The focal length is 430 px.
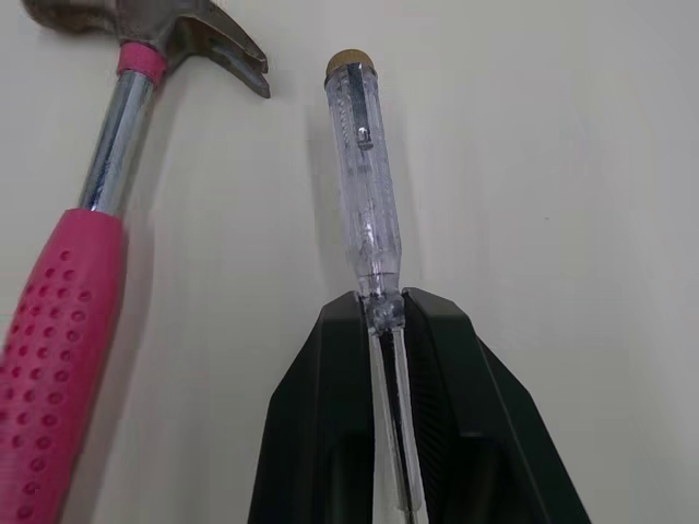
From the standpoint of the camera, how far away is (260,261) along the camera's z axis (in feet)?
0.39

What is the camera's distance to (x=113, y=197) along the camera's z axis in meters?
0.11

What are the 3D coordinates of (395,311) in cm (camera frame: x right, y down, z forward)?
(1.0, 1.0, 9.3)

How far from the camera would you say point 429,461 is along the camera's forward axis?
0.07m

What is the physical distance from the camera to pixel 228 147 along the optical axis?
126 mm

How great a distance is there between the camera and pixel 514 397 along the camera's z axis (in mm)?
64

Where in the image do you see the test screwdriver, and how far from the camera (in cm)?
(366,209), 10.0 cm

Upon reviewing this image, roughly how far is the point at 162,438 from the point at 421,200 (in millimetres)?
94

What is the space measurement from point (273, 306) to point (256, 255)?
0.59 inches

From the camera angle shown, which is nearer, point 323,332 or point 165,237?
point 323,332

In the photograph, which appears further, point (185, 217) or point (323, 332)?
point (185, 217)

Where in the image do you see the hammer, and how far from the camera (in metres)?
(76, 274), 0.103 metres

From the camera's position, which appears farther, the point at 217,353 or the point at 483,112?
the point at 483,112

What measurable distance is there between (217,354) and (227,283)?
0.02 meters

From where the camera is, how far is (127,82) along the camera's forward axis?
0.391 feet

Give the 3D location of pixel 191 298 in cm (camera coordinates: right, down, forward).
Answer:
(-4.2, 0.9, 11.4)

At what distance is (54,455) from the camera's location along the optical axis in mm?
96

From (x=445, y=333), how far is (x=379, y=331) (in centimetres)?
2.3

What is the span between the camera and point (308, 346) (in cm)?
7.4
